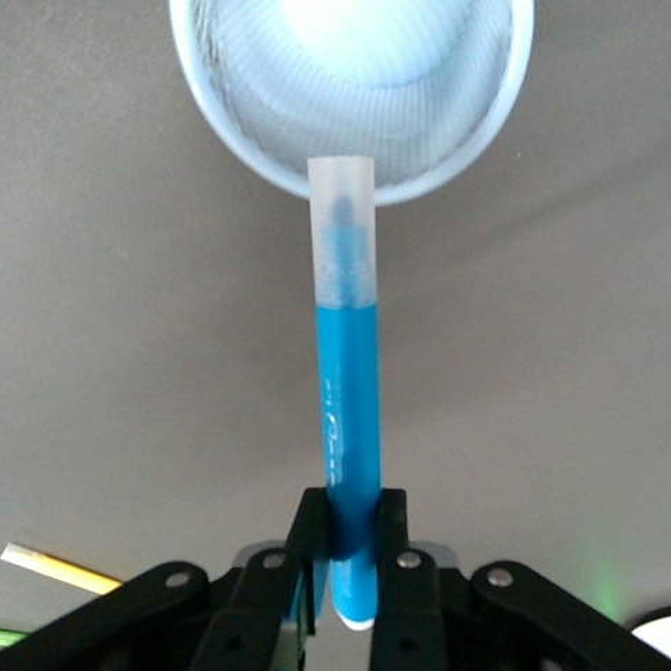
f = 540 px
### Check whether the width of the blue marker @ (347, 406) is under 3 cm.
Yes.

### How far is the blue cup @ (354, 84) from me, looking through this camera in cm?
Roughly 22.6 cm.

